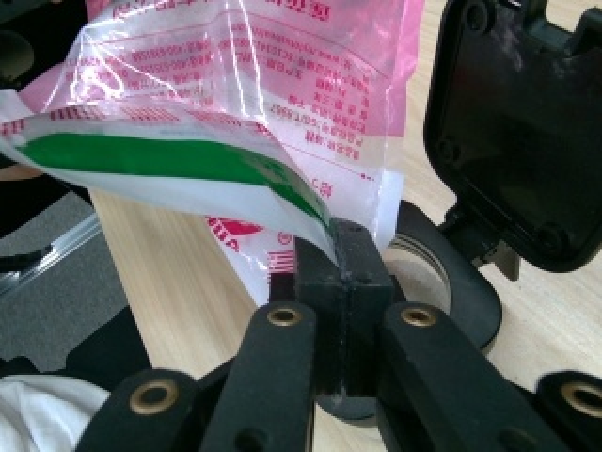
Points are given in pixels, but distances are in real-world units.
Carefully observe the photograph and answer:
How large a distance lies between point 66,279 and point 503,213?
138.3 centimetres

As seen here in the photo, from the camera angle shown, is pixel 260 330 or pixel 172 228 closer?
pixel 260 330

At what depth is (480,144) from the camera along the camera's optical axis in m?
0.14

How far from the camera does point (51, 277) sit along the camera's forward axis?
1.28m

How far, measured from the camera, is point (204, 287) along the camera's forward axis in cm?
28.3

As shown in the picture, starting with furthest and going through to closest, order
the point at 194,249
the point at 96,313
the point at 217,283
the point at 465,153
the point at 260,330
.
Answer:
the point at 96,313
the point at 194,249
the point at 217,283
the point at 465,153
the point at 260,330

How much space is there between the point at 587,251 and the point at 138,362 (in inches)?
14.36

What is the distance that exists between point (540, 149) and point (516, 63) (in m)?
0.03

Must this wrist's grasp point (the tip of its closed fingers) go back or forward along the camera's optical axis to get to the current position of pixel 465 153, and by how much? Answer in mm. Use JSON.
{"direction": "forward", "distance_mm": 34}

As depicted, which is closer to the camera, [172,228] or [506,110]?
[506,110]

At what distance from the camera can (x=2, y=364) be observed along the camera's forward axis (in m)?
0.40

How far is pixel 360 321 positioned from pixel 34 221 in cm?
171.2

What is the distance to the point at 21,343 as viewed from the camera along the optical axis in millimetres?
1170

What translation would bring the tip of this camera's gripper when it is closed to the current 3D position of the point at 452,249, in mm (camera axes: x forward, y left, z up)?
(40, -50, -2)

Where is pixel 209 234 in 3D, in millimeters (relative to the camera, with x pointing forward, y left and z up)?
(307, 69, -6)

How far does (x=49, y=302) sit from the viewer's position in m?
1.23

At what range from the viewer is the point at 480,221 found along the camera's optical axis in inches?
5.97

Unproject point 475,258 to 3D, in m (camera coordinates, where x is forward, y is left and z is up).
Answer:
(0.151, -0.064, -0.012)

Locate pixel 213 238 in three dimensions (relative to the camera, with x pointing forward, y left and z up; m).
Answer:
(0.305, 0.065, -0.009)

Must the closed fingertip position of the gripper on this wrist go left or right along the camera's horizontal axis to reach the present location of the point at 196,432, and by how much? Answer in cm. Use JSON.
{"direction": "left", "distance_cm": 2.1}

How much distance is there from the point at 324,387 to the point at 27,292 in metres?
1.49

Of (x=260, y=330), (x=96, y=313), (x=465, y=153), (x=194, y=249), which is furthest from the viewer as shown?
(x=96, y=313)

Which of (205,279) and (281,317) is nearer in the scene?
(281,317)

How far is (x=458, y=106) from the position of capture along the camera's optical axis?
141 millimetres

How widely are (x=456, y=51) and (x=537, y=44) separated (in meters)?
0.03

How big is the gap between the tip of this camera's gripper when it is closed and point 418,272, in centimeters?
6.5

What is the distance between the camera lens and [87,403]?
0.28m
